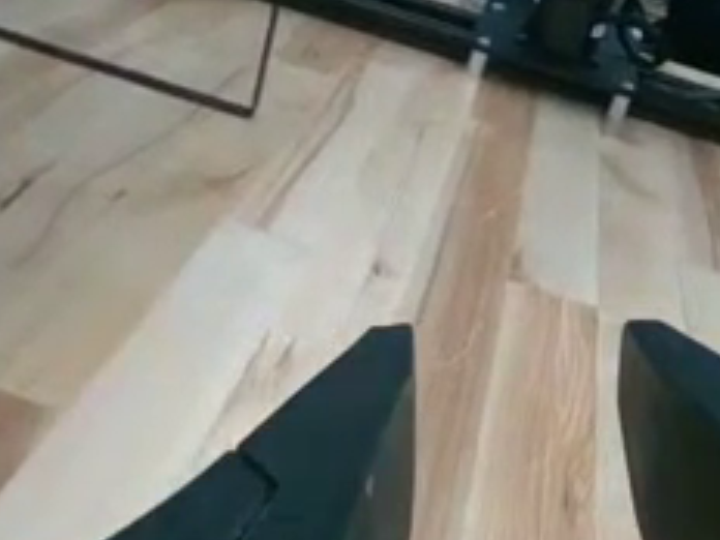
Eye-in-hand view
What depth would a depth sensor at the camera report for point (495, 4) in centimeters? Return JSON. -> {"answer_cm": 76.0}
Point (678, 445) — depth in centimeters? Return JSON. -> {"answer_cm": 8.7}
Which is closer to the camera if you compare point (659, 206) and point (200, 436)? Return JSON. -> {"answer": "point (200, 436)"}
